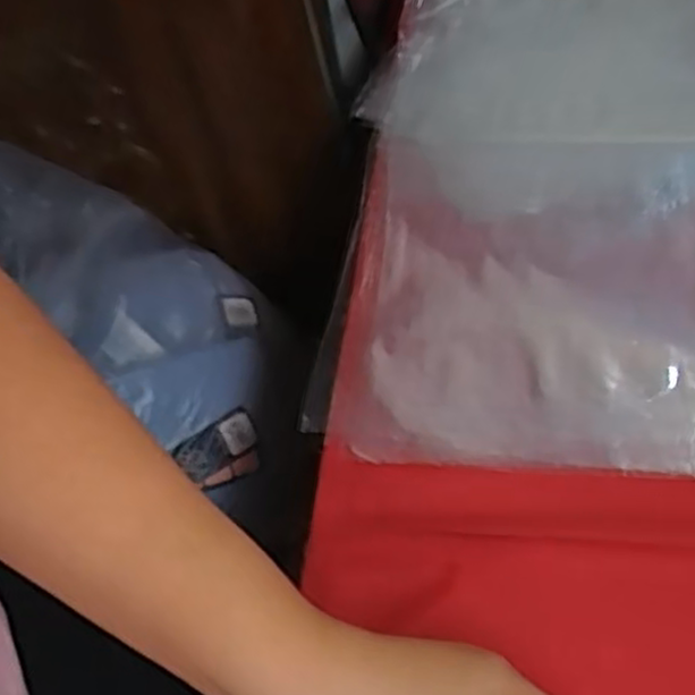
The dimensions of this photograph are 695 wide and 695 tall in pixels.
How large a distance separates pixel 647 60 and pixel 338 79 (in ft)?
1.41

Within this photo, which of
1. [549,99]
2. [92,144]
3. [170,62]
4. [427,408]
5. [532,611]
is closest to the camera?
[532,611]

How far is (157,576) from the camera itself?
12.21 inches

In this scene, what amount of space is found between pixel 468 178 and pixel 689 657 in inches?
12.44

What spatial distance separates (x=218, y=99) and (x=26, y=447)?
61.0 centimetres

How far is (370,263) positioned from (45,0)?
0.45 m

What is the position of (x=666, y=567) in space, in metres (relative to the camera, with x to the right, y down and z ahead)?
(0.155, 0.107, 0.396)

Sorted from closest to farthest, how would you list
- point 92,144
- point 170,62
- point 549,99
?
point 549,99, point 170,62, point 92,144

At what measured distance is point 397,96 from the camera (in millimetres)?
607

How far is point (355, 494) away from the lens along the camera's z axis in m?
0.45

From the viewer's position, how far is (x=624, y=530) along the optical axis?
1.341 feet

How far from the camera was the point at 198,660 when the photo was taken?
31.1cm

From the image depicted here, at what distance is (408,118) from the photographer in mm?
587

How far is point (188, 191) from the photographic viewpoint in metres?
0.95

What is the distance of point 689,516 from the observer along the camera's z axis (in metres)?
0.41

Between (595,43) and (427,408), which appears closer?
(427,408)

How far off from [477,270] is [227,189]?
1.634ft

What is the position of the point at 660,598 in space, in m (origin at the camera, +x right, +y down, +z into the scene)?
(0.150, 0.120, 0.391)

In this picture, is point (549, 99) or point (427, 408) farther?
point (549, 99)

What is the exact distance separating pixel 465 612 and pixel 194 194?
26.04 inches

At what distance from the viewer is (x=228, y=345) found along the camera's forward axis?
0.89m

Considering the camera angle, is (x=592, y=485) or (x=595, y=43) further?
(x=595, y=43)

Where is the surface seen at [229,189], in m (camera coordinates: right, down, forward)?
(-0.129, -0.174, 0.946)
